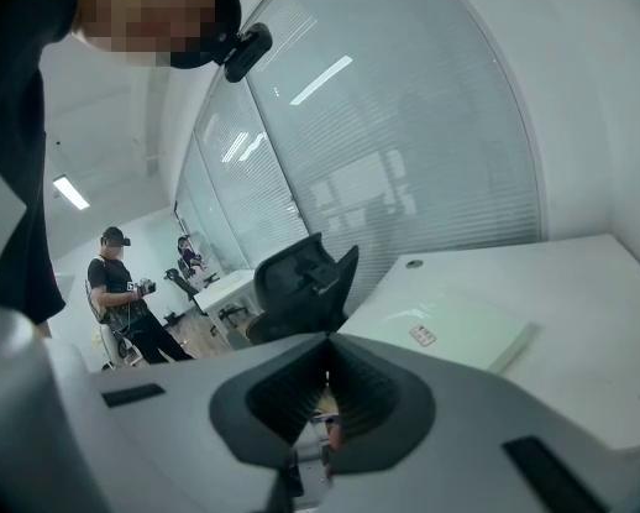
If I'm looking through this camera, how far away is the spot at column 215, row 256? 257.1 cm
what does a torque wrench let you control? how tightly a bolt or nut is turned
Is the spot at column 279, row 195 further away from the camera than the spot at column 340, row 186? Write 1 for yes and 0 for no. 1
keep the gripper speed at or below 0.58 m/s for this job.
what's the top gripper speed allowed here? the gripper speed limit is 0.58 m/s.
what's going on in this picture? a dark-jawed gripper is in front of a white desk in an office with glass partitions and blinds, with someone close by on the left and others further back.
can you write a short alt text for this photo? a gripper's view of a bright office with a white desk, a black chair and people standing around.
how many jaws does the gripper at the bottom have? two jaws
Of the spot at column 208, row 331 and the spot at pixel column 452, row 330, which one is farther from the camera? the spot at column 208, row 331
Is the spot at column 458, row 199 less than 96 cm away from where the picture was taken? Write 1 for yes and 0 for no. 1
